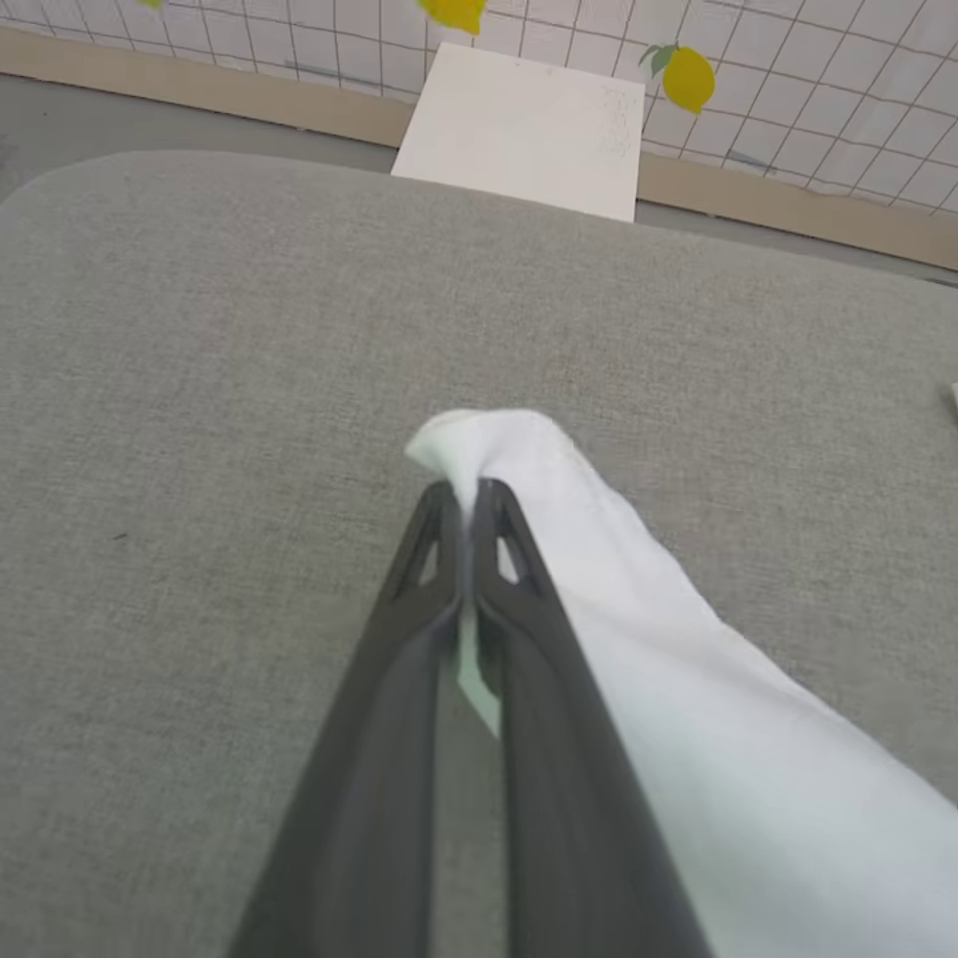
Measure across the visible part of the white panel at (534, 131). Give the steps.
Real span ≈ 22.3 cm
Endpoints: (415, 107), (640, 153)
Apparent span = √((640 − 415)² + (153 − 107)²) = 230 px
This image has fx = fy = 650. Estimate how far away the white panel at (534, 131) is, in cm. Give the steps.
Distance from the camera = focal length × real span / apparent span = 650 × 22.3 / 230 = 63.0 cm
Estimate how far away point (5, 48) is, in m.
0.778
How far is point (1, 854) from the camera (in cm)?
14.4
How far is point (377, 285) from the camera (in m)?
0.229
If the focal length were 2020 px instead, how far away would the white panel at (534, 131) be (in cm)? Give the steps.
Distance from the camera = focal length × real span / apparent span = 2020 × 22.3 / 230 = 195.9 cm
